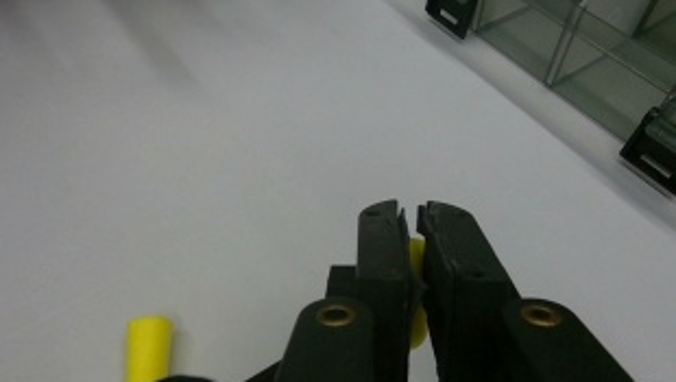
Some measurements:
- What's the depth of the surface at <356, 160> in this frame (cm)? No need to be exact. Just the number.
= 19
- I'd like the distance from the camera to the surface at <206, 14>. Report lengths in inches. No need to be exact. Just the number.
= 10
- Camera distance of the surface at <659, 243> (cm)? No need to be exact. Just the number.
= 16
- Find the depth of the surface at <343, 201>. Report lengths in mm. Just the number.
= 178
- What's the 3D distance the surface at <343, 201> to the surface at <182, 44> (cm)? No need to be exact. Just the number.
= 12
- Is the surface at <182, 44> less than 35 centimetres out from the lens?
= Yes.
